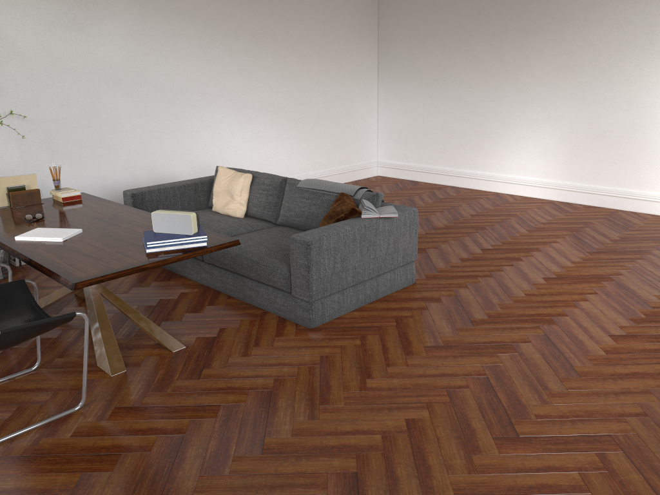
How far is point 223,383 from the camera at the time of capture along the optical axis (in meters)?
3.32

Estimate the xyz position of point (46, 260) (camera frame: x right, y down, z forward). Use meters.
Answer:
(-1.56, 0.00, 3.14)

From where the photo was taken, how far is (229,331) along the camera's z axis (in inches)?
157

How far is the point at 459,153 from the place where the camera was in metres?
8.48

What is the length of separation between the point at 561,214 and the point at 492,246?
5.52ft

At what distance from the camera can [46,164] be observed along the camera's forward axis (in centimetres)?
586

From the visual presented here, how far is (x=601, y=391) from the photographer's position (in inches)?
124

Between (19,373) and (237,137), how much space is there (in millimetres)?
4687

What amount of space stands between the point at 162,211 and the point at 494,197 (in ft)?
18.3

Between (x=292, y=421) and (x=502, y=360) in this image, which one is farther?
(x=502, y=360)

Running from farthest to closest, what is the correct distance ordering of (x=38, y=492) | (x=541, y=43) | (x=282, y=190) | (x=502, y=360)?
(x=541, y=43) > (x=282, y=190) > (x=502, y=360) > (x=38, y=492)

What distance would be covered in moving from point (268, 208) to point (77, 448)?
3.01 meters

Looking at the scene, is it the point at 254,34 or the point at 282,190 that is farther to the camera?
the point at 254,34

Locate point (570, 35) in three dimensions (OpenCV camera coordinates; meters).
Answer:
(2.95, -2.75, 7.01)

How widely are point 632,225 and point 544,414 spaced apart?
4235 mm

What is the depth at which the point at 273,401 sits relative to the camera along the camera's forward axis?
10.3 ft

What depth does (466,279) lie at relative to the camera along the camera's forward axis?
15.9ft

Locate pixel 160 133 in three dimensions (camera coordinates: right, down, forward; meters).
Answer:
(-1.98, -1.49, 6.70)

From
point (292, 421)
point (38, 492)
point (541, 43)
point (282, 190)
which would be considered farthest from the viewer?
point (541, 43)

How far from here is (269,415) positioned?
3002 mm

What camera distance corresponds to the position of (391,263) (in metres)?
4.51

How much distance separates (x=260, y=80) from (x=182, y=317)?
436 cm

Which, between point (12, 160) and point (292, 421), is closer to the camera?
point (292, 421)
